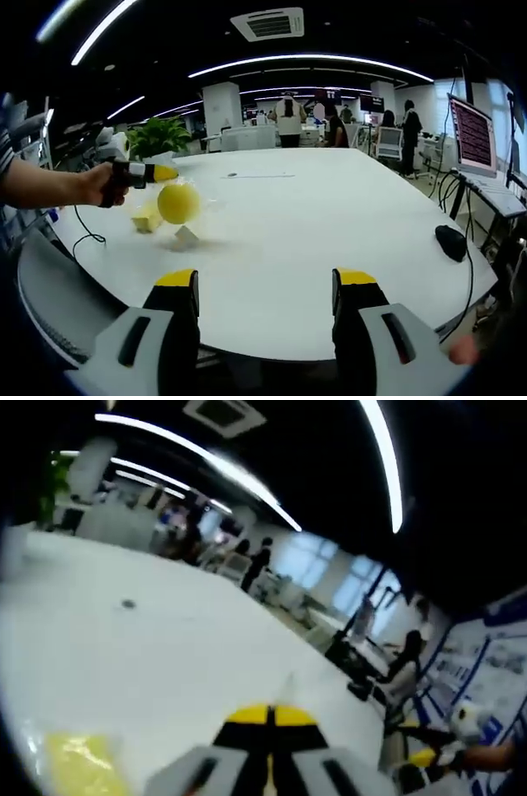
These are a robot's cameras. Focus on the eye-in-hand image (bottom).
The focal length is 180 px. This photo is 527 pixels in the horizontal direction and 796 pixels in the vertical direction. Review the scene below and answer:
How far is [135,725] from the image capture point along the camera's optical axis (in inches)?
5.09

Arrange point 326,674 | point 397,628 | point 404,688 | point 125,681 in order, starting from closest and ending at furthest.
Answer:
point 125,681 < point 326,674 < point 404,688 < point 397,628

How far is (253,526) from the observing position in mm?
6141

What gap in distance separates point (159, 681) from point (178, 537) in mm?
3019

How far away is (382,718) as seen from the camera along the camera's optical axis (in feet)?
1.344

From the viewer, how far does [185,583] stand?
680mm

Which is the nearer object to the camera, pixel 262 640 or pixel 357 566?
pixel 262 640

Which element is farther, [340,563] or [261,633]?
[340,563]

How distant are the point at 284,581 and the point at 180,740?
12.311 ft

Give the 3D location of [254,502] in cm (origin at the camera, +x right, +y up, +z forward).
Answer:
(-32.2, 301.5, 516.4)

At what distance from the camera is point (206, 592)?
0.701 m

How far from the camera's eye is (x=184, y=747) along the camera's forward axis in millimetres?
142

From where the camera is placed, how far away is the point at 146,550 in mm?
832

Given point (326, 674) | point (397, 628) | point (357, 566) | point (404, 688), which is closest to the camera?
point (326, 674)

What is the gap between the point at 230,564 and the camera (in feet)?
9.050

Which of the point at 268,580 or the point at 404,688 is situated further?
the point at 268,580

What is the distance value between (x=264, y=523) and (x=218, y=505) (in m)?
1.718

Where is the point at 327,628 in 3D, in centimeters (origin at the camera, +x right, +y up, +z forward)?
(69.0, -31.8, 185.4)

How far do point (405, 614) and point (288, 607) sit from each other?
3.018 m

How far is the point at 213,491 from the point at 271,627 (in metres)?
5.740

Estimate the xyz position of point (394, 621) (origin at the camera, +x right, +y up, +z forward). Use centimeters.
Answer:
(296.2, -44.6, 332.6)

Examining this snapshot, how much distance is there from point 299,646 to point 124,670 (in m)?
0.611

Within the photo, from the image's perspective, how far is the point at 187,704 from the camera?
207 millimetres
